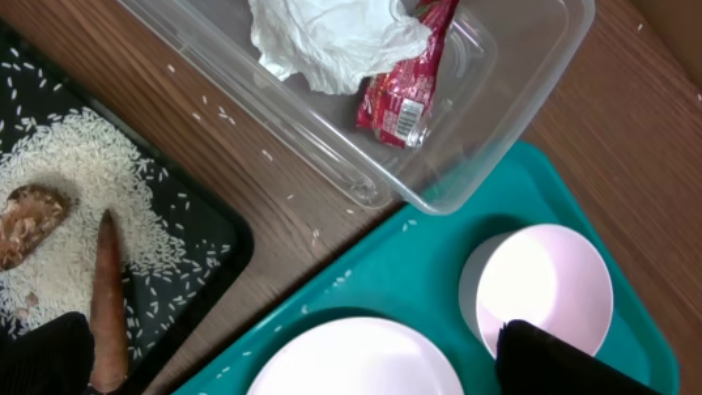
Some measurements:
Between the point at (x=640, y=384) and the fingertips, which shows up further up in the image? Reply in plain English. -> The fingertips are further up in the image.
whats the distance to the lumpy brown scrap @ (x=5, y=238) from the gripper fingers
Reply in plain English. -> Distance from the fingertips to the lumpy brown scrap @ (x=5, y=238): 26.7 cm.
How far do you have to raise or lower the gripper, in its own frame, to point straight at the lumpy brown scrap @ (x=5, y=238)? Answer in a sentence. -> Move the gripper 8.2 cm down.
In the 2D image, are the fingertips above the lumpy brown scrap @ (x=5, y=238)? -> No.
